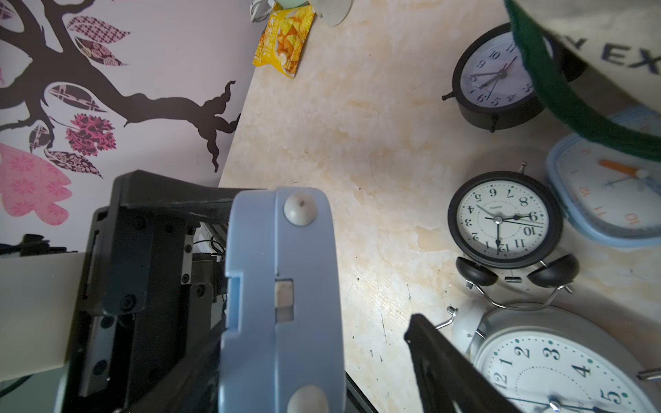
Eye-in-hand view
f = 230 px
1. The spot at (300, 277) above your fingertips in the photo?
Yes.
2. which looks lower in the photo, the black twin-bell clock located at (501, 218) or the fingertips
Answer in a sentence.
The fingertips are lower in the photo.
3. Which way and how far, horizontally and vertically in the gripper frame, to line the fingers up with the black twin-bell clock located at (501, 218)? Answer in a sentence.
The in-plane displacement from the gripper axis to the black twin-bell clock located at (501, 218) amounts to 6.5 in to the right and 0.9 in down.
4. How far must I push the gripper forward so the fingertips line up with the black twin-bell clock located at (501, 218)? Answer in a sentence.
The black twin-bell clock located at (501, 218) is 4.8 in ahead.
